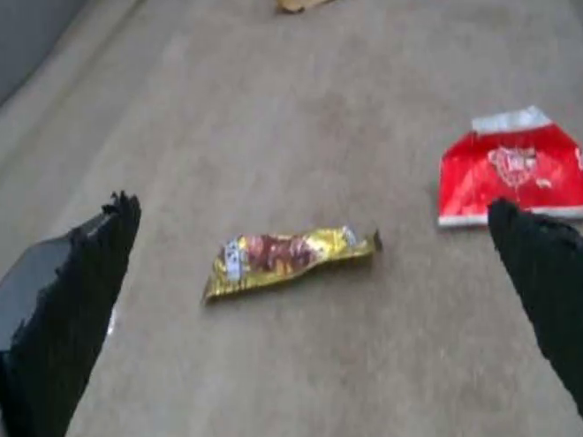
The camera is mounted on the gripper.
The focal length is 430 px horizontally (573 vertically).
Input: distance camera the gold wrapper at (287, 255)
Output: 492 mm
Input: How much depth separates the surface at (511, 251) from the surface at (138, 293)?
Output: 397 mm
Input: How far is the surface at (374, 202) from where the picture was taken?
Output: 536 mm
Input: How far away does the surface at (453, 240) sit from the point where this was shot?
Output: 479 mm
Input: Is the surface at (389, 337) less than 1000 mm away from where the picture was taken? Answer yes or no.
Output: yes
